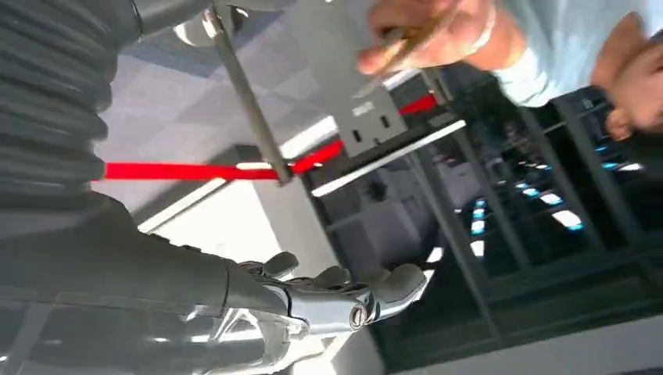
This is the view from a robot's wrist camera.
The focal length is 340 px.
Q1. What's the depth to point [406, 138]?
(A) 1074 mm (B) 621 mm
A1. A

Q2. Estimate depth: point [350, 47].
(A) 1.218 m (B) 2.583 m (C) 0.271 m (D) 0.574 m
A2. A

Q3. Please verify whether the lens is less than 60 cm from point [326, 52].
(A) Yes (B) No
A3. B

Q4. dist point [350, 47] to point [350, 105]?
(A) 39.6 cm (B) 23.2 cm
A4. B

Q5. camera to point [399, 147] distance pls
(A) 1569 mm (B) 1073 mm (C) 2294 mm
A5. B

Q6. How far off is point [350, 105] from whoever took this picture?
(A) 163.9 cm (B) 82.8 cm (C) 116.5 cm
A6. C

